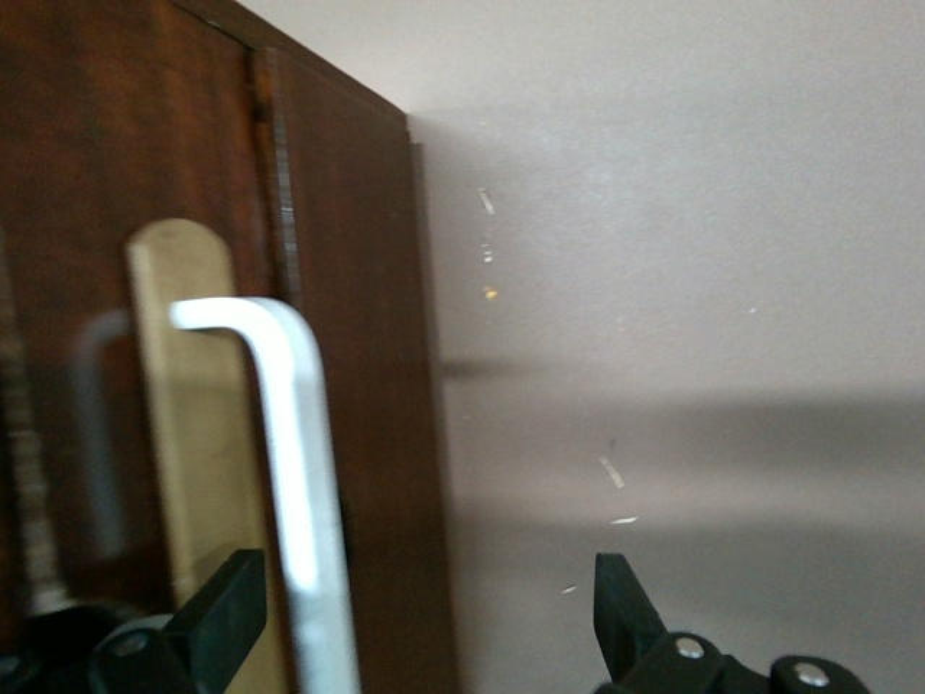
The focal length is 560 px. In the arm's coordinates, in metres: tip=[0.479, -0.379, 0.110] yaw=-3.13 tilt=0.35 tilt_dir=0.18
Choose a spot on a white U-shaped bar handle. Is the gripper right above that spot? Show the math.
White U-shaped bar handle: at (275, 331)
Spot straight below the gripper: (528, 446)
Error right in the picture ~ -0.023 m
Error up in the picture ~ 0.072 m
Picture right, in the arm's axes = (cos(yaw), sin(yaw)) = (cos(-3.13), sin(-3.13)) = (-1.000, -0.012)
Picture up, in the arm's axes = (-sin(yaw), cos(yaw)) = (0.012, -1.000)
Move = error right * picture right + error up * picture up = -0.023 * (-1.000, -0.012) + 0.072 * (0.012, -1.000) = (0.024, -0.072) m
Goal = tip + move = (0.479, -0.379) + (0.024, -0.072) = (0.503, -0.451) m
Length of the move = sqrt(0.024**2 + (-0.072)**2) = 0.076 m
Lined up (within 0.02 m)? 0.076 >= 0.02, so no
